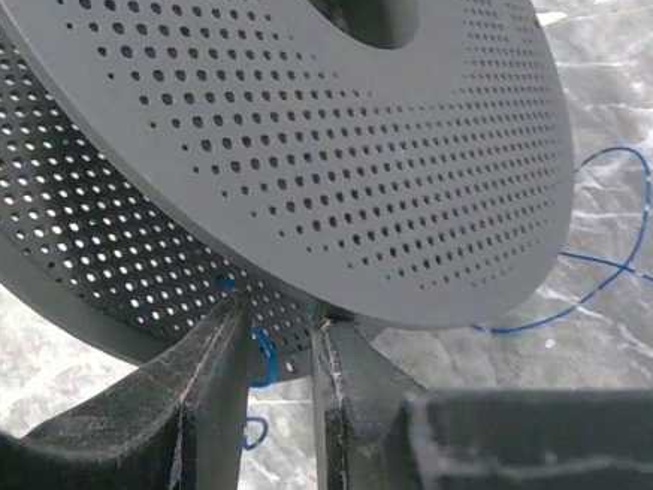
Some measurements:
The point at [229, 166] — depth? About 11.6 cm.
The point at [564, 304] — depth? About 33.1 cm.
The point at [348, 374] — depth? About 9.5 cm.
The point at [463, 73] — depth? About 18.5 cm.
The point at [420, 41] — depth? About 17.6 cm.
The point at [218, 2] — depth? About 12.8 cm.
